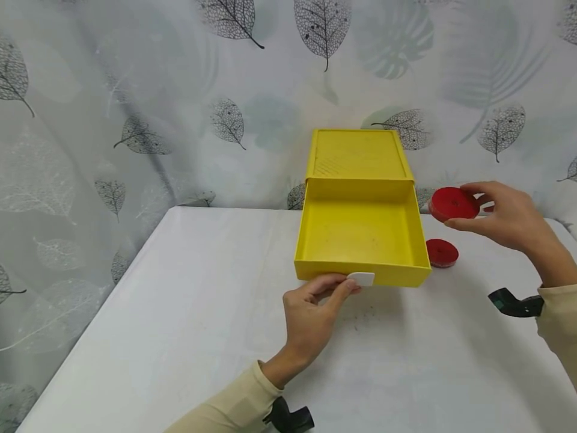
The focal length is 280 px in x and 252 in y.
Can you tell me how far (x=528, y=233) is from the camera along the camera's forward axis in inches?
12.63

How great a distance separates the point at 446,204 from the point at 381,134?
0.795ft

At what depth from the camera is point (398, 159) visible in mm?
516

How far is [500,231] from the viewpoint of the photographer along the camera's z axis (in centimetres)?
33.9

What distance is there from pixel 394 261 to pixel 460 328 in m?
0.207

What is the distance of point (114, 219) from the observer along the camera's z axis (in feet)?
2.040

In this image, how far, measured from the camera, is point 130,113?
2.015 ft

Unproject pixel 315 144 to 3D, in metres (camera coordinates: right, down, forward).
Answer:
(0.055, -0.162, 0.574)

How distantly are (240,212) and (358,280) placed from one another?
450mm

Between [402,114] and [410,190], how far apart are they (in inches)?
8.43

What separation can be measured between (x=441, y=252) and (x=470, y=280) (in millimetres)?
82

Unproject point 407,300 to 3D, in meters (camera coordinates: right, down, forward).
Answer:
(0.233, 0.181, 0.532)

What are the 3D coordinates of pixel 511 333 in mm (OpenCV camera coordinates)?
(392, 229, 461)

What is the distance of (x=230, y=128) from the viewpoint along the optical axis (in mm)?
658

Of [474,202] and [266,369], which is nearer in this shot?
[266,369]

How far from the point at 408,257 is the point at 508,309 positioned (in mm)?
146

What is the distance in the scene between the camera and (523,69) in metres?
0.468

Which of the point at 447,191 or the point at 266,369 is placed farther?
the point at 447,191

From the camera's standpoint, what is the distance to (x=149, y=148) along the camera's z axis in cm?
67.7

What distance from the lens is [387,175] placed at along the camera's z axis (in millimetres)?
486
